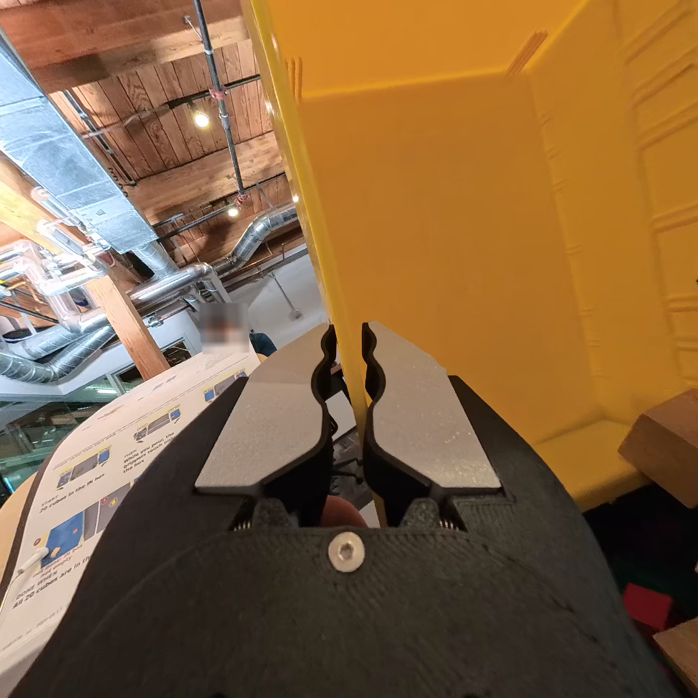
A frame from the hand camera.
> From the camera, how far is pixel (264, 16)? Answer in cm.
Around 9.9 centimeters
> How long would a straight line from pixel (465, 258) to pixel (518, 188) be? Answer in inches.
Around 2.5 inches
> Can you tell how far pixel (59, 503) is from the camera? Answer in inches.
Around 12.3 inches
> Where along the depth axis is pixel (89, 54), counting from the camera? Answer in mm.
Around 1579 millimeters
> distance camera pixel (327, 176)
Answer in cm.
Around 18.3 centimeters
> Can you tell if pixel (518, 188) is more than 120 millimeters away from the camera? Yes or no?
Yes
